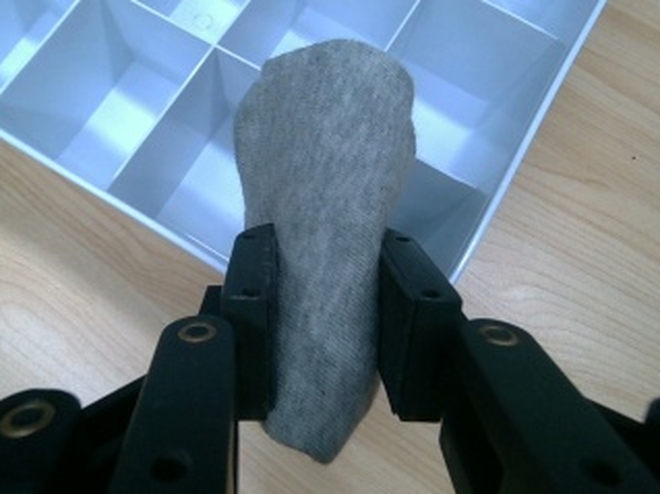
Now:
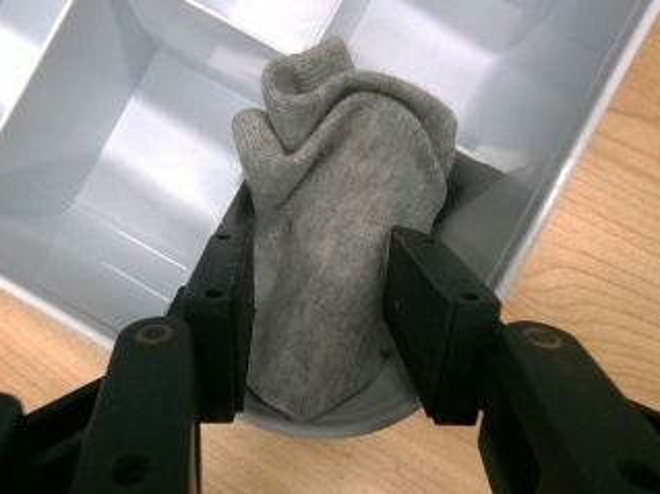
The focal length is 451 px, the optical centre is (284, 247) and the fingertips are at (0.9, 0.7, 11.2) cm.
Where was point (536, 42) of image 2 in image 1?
[495, 118]
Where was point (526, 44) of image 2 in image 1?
[489, 123]
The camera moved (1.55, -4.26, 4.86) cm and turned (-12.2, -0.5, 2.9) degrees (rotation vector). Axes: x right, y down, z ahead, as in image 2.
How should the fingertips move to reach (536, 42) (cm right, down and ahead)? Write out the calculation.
In image 1: (495, 118)
Lens distortion: small
Without the rotation = (495, 118) rotated by (12.2, 0.5, -2.9) degrees = (510, -7)
Parallax in y = -7 - 42 = -49 px
Pixels from centre = -7 - 247 = -254 px
Depth = (focal length * move down - pixels from centre * move ahead) / parallax = (451 * (-4.26) - (-254) * 4.86) / (-49) = (-1921.26 - (-1234.44)) / (-49) = -686.82 / (-49) = 14.0 cm
Right of the camera ≈ 7.9 cm
Down from the camera ≈ -6.5 cm
From the fingertips = (right, down, depth) - fingertips = (7.9, -6.5, 14.0) - (0.9, 0.7, 11.2) = (7.0, -7.2, 2.8) cm
Is that point where the fingertips would close? no
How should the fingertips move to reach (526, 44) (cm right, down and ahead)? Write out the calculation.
In image 1: (489, 123)
Lens distortion: small
Without the rotation = (489, 123) rotated by (12.2, 0.5, -2.9) degrees = (503, -1)
Parallax in y = -1 - 44 = -45 px
Pixels from centre = -1 - 247 = -248 px
Depth = (focal length * move down - pixels from centre * move ahead) / parallax = (451 * (-4.26) - (-248) * 4.86) / (-45) = (-1921.26 - (-1205.28)) / (-45) = -715.98 / (-45) = 15.9 cm
Right of the camera ≈ 8.7 cm
Down from the camera ≈ -7.2 cm
From the fingertips = (right, down, depth) - fingertips = (8.7, -7.2, 15.9) - (0.9, 0.7, 11.2) = (7.8, -7.9, 4.7) cm
Is that point where the fingertips would close? no
